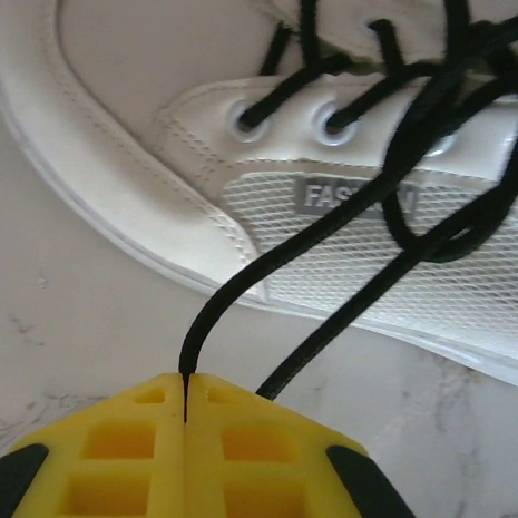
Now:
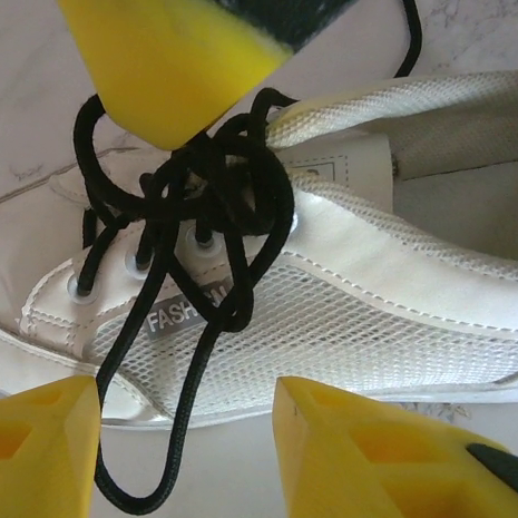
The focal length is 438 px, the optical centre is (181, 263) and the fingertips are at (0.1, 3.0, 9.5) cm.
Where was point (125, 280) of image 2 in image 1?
[302, 135]
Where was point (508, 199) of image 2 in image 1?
out of view
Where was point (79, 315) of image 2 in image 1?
[227, 150]
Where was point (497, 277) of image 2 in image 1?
out of view
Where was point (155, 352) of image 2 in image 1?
[296, 227]
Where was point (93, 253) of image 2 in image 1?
[282, 87]
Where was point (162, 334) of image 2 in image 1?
[314, 213]
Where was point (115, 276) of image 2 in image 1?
[292, 126]
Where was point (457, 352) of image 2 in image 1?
out of view
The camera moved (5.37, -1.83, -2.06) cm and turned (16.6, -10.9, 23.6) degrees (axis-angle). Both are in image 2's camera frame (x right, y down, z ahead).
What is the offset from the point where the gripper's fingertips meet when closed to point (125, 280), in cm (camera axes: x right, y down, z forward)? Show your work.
Same point in image 1: (302, 135)
Lens distortion: small
Without the rotation = (302, 135) rotated by (-16.6, 10.9, -23.6) degrees = (348, 204)
Shift in x = 348 − 125 = 223 px
Pixels from centre = 348 − 181 = 167 px
Depth = (focal length × move right − pixels from centre × move ahead) ÷ shift = (438 × 5.37 − 167 × (-2.06)) ÷ 223 = (2352.06 − (-344.02)) ÷ 223 = 2696.08 ÷ 223 = 12.1 cm
Right of the camera = (x − centre x) × depth ÷ focal length = (125 − 181) × 12.1 ÷ 438 = -1.5 cm
Down from the camera = (y − centre y) × depth ÷ focal length = (280 − 263) × 12.1 ÷ 438 = 0.5 cm
From the fingertips = (right, down, depth) − fingertips = (-1.5, 0.5, 12.1) − (0.1, 3.0, 9.5) = (-1.6, -2.5, 2.6) cm
Would closing now pinch that exact spot? no
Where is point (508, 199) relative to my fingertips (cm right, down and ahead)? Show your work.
Same point in image 1: out of view, so can't triangulate
Estimated depth ≈ 12.8 cm
Right of the camera = (x − centre x) × depth ÷ focal length = (508 − 181) × 12.8 ÷ 438 = 9.6 cm
Down from the camera = (y − centre y) × depth ÷ focal length = (199 − 263) × 12.8 ÷ 438 = -1.9 cm
From the fingertips = (right, down, depth) − fingertips = (9.6, -1.9, 12.8) − (0.1, 3.0, 9.5) = (9.5, -4.9, 3.3) cm
Would closing now pinch that exact spot? no
